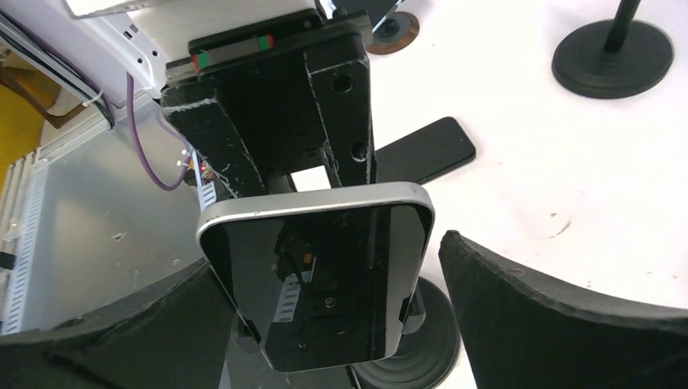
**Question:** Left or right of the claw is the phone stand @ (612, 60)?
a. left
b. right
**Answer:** b. right

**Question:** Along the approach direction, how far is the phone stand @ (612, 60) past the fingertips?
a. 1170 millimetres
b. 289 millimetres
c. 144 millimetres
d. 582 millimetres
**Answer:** b. 289 millimetres

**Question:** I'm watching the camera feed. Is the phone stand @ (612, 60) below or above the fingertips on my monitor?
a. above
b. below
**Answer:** a. above

